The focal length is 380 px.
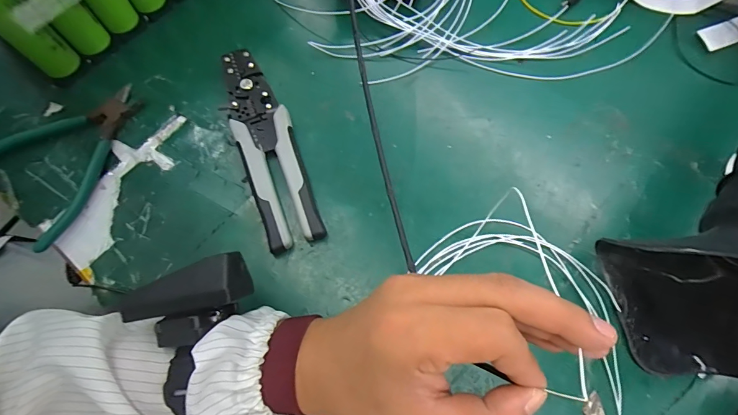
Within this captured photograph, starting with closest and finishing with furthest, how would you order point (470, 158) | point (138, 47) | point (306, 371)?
point (306, 371), point (470, 158), point (138, 47)

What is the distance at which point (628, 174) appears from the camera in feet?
1.12

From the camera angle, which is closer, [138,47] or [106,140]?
[106,140]

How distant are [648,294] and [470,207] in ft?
0.50

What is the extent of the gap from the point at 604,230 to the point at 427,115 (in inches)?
7.19

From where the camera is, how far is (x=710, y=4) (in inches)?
15.09

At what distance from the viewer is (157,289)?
0.719 ft

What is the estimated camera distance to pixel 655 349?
0.29 metres

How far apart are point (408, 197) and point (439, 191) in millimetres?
30

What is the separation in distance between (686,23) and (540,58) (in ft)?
0.53

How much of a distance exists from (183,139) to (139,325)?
17.0cm

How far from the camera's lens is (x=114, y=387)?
0.704 feet

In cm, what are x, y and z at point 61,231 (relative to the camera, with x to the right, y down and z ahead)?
(-25.1, 2.0, 31.1)

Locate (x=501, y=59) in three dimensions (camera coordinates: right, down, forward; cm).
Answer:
(13.1, -14.6, 37.6)

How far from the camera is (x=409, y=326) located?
158 mm

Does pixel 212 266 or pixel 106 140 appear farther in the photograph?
pixel 106 140

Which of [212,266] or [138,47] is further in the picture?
[138,47]

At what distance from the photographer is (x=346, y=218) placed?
0.32 metres

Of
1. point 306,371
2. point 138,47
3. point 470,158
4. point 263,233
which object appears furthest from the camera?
point 138,47

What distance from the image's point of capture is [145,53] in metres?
0.39

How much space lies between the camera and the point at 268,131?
340 millimetres

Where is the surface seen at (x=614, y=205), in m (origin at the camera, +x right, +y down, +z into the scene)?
(0.214, -0.001, 0.332)

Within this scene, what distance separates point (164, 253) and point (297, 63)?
20.9cm
